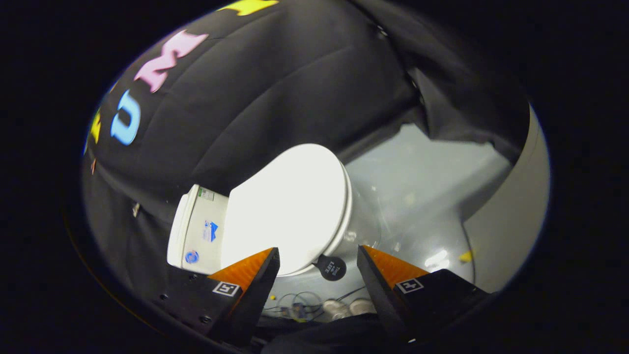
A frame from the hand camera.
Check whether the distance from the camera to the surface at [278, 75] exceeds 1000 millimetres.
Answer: Nope
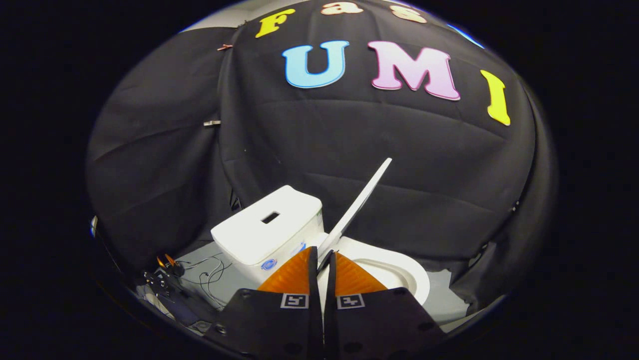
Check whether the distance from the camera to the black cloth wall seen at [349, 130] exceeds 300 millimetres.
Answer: Yep
